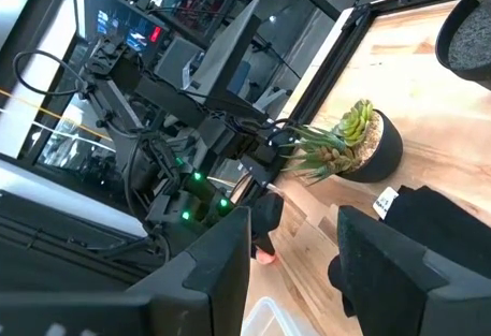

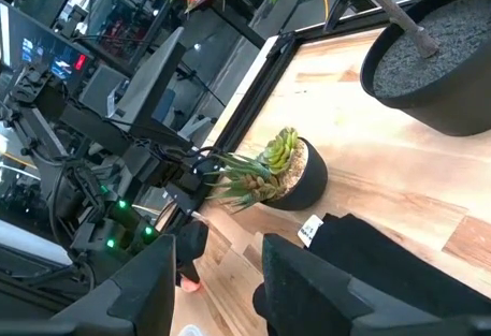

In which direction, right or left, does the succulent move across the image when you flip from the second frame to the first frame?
right
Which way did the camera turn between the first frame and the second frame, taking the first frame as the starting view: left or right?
right
